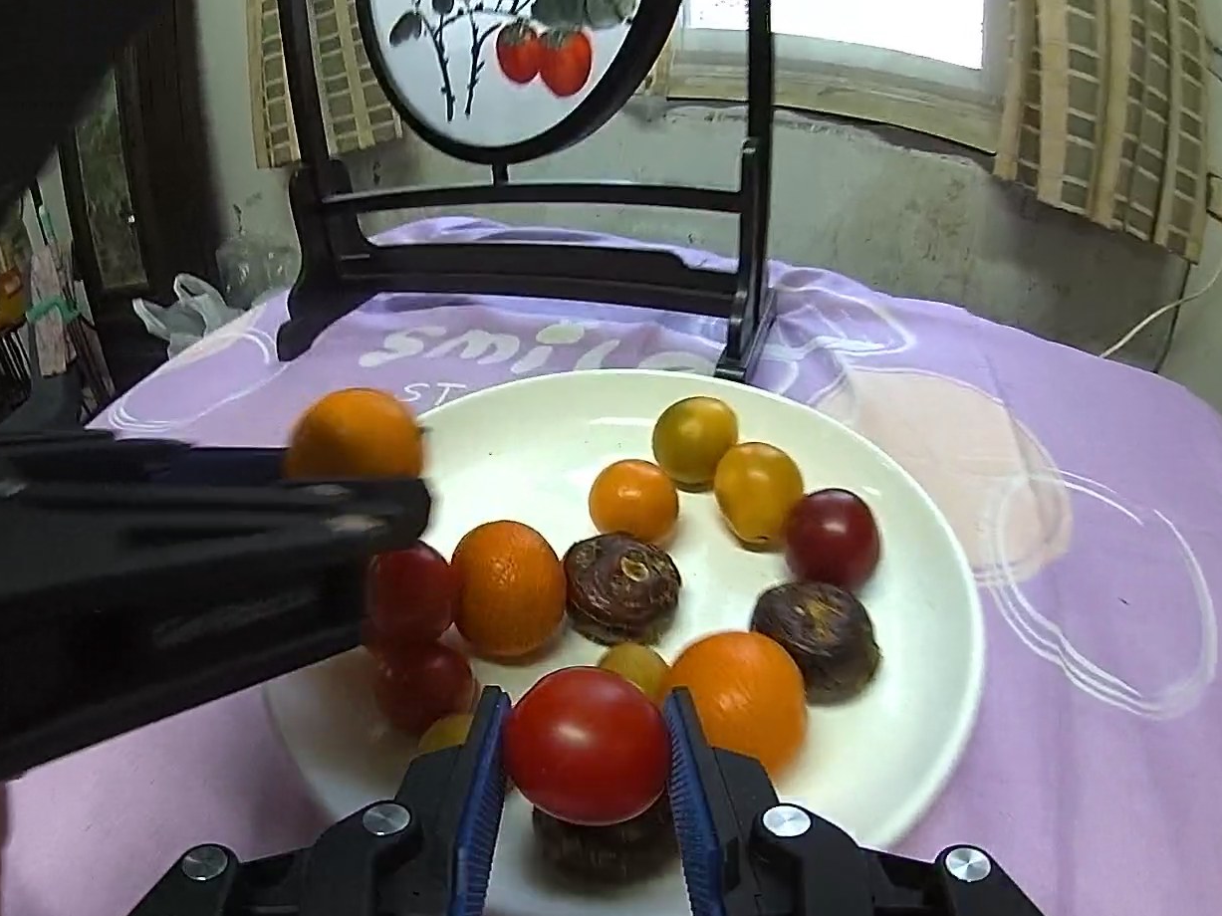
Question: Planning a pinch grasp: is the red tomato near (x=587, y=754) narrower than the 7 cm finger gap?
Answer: Yes

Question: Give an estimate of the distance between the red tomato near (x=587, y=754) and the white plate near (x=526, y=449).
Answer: 20.9 cm

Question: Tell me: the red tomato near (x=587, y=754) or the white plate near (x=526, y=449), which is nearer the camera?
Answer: The red tomato sits closer.

